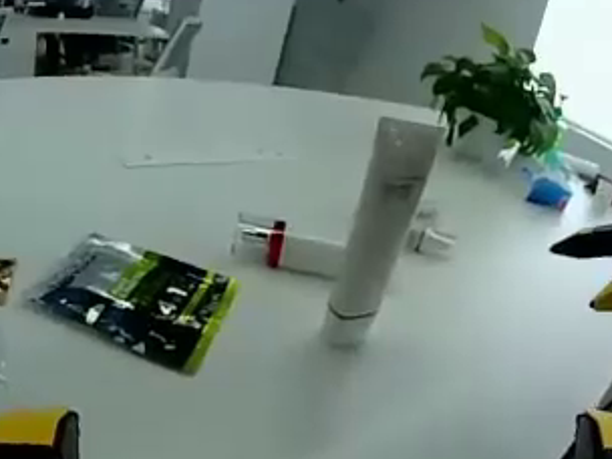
1. For a 3 in opening, is the tall white tube at x=405, y=147 narrow enough? (Y/N)
Y
2. Do you think the potted plant at x=498, y=91 or the tall white tube at x=405, y=147 is closer to the camera?
the tall white tube
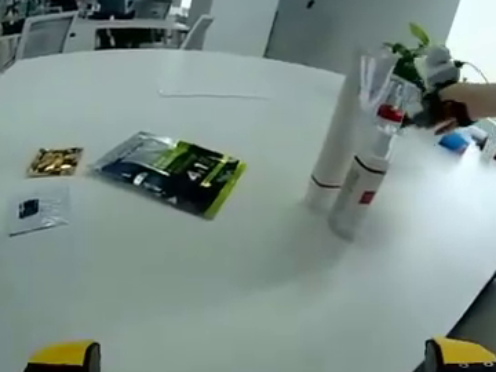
3. For a 2.5 in opening, is the shorter white bottle at x=367, y=170 narrow enough? (Y/N)
Y
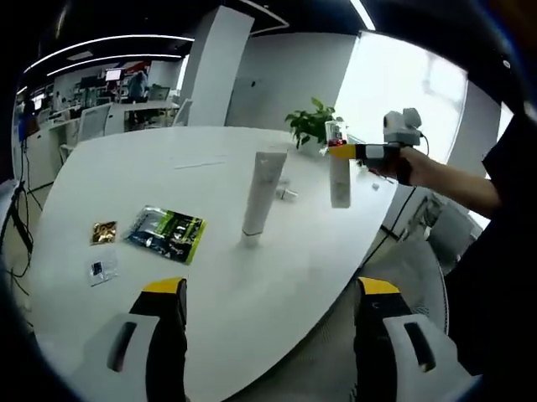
4. For a 0.67 in opening, is the white tube at x=269, y=162 narrow enough? (Y/N)
N
